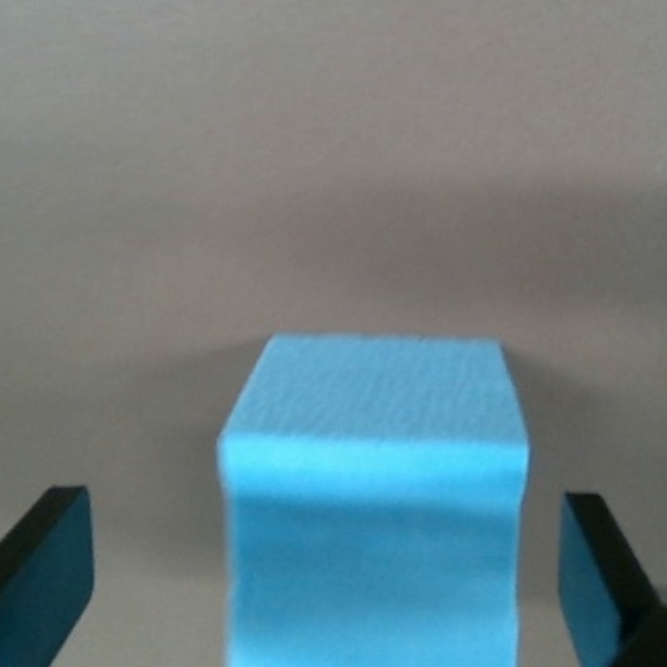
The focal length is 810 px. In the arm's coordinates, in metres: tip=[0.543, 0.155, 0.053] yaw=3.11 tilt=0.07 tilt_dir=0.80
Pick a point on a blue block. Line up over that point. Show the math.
Blue block: pixel (372, 532)
Where the gripper would land: (333, 511)
Offset right in the image ~ 0.008 m
Offset up in the image ~ 0.002 m
Image right, in the arm's axes = (cos(yaw), sin(yaw)) = (cos(3.11), sin(3.11)) = (-1.000, 0.032)
Image up, in the arm's axes = (-sin(yaw), cos(yaw)) = (-0.032, -1.000)
Move = offset right * image right + offset up * image up = 0.008 * (-1.000, 0.032) + 0.002 * (-0.032, -1.000) = (-0.008, -0.002) m
New position = tip + move = (0.543, 0.155) + (-0.008, -0.002) = (0.535, 0.153) m
Distance to move = sqrt((-0.008)**2 + (-0.002)**2) = 0.008 m
Lined up before the move (within 0.02 m)? 0.008 < 0.02, so yes
